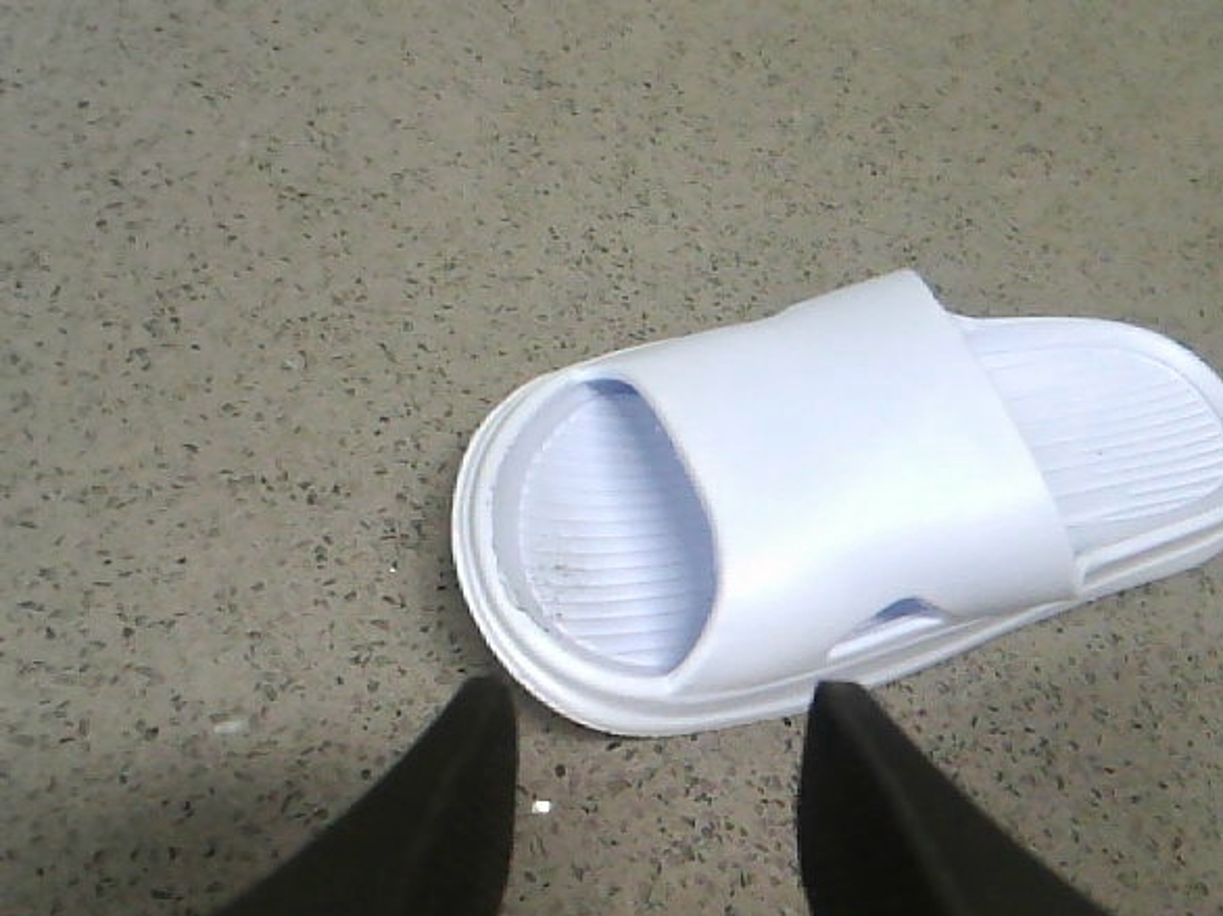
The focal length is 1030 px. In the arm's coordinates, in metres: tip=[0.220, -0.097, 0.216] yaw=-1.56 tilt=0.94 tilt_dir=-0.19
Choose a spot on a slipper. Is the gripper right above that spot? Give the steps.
Slipper: at (865, 480)
Going straight down, the gripper lands at: (504, 898)
Error right in the image ≈ 0.061 m
Error up in the image ≈ 0.078 m
Image right, in the arm's axes = (cos(yaw), sin(yaw)) = (cos(-1.56), sin(-1.56)) = (0.011, -1.000)
Image up, in the arm's axes = (-sin(yaw), cos(yaw)) = (1.000, 0.011)
Move = error right × image right + error up × image up = 0.061 × (0.011, -1.000) + 0.078 × (1.000, 0.011) = (0.079, -0.060) m
Target = tip + move = (0.220, -0.097) + (0.079, -0.060) = (0.299, -0.157) m
Length of the move = √(0.079² + (-0.060)²) = 0.099 m
Lined up (within 0.02 m)? 0.099 ≥ 0.02, so no
